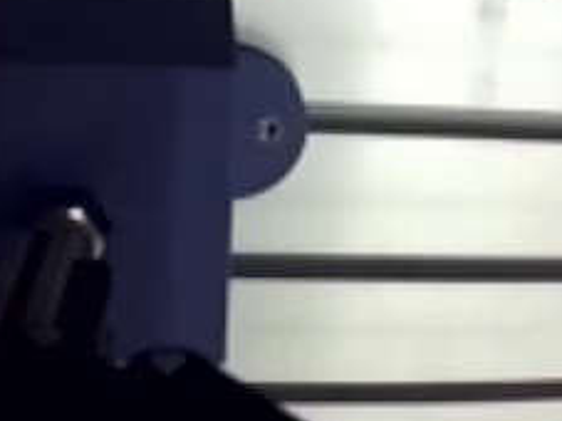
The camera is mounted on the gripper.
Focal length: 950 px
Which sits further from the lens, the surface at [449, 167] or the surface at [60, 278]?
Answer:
It would be the surface at [449, 167].
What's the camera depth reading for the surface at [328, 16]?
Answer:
Looks like 262 mm.
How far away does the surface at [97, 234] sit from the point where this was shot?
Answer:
The depth is 202 mm.
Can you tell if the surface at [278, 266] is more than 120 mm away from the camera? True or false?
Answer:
true
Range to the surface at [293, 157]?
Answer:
Roughly 269 mm from the viewpoint.
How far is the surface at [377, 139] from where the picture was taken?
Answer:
Around 280 mm.
